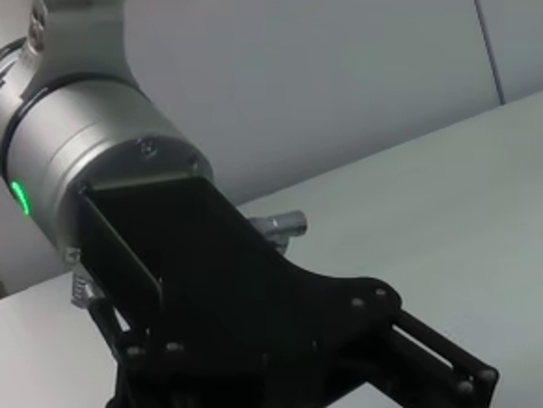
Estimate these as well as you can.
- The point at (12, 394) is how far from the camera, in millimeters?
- ~695 millimeters.
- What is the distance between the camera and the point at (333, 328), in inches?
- ~13 inches.
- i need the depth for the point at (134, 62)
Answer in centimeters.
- ~82 centimeters.
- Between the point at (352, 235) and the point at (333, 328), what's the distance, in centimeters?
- ~39 centimeters.
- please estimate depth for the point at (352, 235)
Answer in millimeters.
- ~733 millimeters.
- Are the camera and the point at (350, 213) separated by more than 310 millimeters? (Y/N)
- Y.
